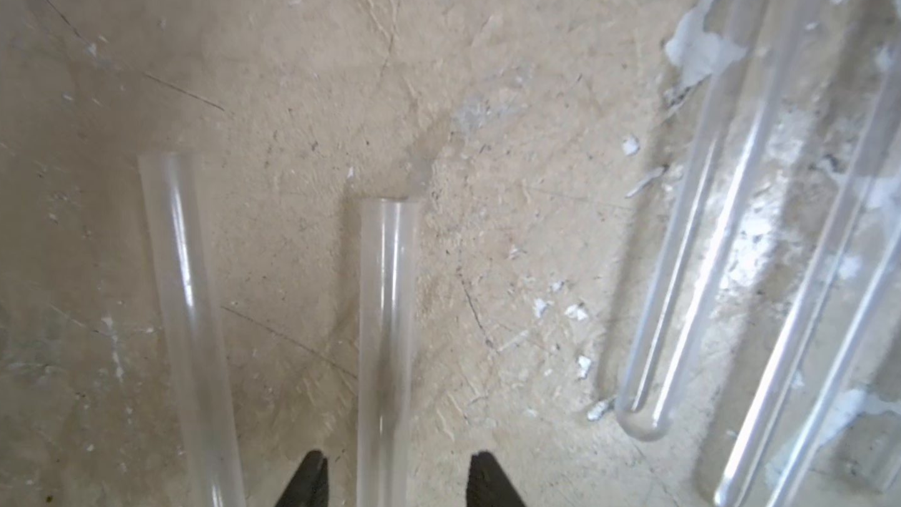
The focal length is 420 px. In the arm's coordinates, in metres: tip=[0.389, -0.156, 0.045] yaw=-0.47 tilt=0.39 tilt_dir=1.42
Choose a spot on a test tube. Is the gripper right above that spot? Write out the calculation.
Test tube: at (390, 218)
Where the gripper would land: (412, 409)
Offset right in the image ≈ -0.006 m
Offset up in the image ≈ 0.054 m
Image right, in the arm's axes = (cos(yaw), sin(yaw)) = (cos(-0.47), sin(-0.47)) = (0.892, -0.453)
Image up, in the arm's axes = (-sin(yaw), cos(yaw)) = (0.453, 0.892)
Move = offset right · image right + offset up · image up = -0.006 · (0.892, -0.453) + 0.054 · (0.453, 0.892) = (0.019, 0.051) m
Target = tip + move = (0.389, -0.156) + (0.019, 0.051) = (0.408, -0.105) m
Distance to move = √(0.019² + 0.051²) = 0.054 m
Lined up (within 0.02 m)? 0.054 ≥ 0.02, so no
